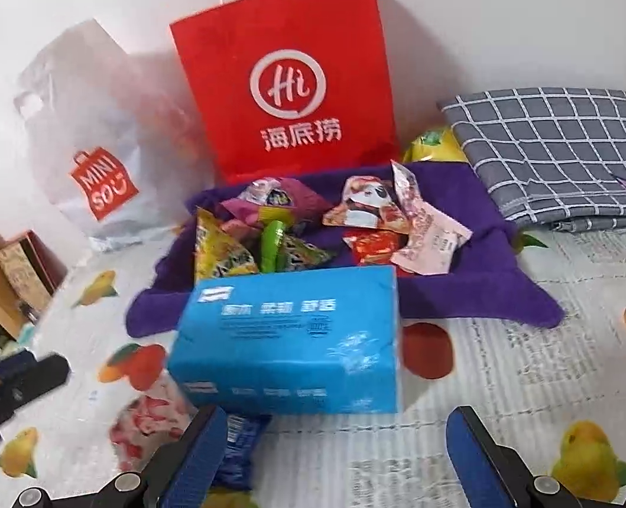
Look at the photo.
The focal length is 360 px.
How far back from the lens is the spot at <181, 479> (centimeters)?
Answer:
6.8 centimetres
closer one? the spot at <72, 362> / the spot at <458, 388>
Answer:
The spot at <458, 388>
Report the depth value at the spot at <214, 370>. I need it in centimeters.
Answer:
21.7 centimetres
Depth estimate for the spot at <123, 341>, please. I need it in centimeters.
Answer:
33.3 centimetres
How far away from the viewer does the spot at <401, 307> sit (centimeters)?
Answer:
27.8 centimetres
How far would I have to move to get from the spot at <123, 341> to the spot at <214, 370> in a straight line (centimeters)?
Answer:
17.8 centimetres
